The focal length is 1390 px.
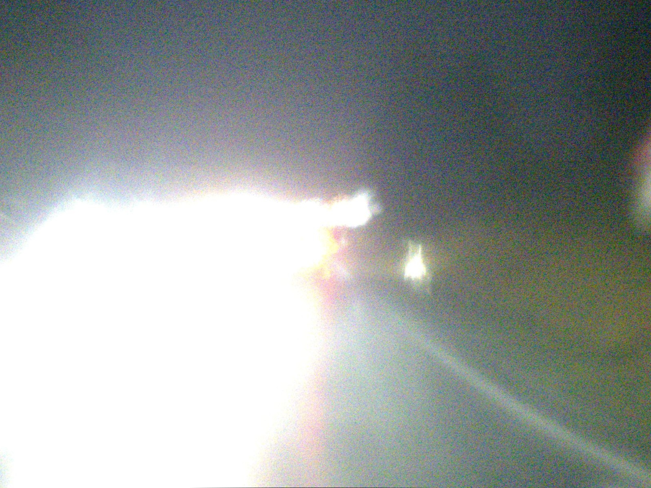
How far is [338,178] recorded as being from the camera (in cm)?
7718

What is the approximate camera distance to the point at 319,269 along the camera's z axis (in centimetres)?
3172

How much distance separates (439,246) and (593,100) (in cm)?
1632

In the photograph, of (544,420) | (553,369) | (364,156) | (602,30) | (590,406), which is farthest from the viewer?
(364,156)

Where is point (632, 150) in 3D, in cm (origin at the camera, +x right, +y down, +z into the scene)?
(303, -92, 1381)

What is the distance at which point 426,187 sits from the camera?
7714cm

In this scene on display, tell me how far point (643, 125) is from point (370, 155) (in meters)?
63.3

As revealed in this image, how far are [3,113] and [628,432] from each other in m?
27.5

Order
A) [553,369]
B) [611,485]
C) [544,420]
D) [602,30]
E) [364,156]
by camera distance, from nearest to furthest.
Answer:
[611,485] < [544,420] < [602,30] < [553,369] < [364,156]

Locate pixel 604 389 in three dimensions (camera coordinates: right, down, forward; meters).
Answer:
(2.65, 1.37, 13.31)

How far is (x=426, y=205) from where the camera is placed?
77.0m

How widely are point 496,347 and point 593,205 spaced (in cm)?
436

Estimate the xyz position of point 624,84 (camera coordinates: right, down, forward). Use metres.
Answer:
(2.95, -1.56, 13.78)

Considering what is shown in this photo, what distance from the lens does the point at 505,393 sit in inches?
507

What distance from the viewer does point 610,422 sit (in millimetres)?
11689

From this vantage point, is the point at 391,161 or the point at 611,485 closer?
the point at 611,485

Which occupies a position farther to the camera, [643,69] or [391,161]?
[391,161]

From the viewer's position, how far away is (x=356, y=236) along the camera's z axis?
253 ft

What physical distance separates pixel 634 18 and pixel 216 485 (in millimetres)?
7303

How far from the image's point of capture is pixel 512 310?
26.1m

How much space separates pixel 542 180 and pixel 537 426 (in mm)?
3457

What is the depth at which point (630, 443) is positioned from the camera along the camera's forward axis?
35.1ft

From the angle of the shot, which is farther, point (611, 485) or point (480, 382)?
point (480, 382)
